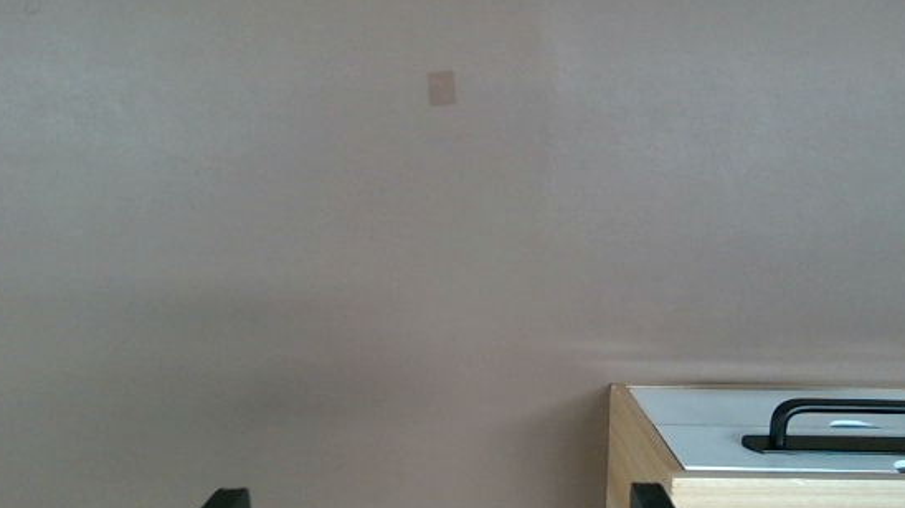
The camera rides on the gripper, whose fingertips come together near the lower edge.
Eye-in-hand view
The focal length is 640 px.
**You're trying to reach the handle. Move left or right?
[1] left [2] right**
2

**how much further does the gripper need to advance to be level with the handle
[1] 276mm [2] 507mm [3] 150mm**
1

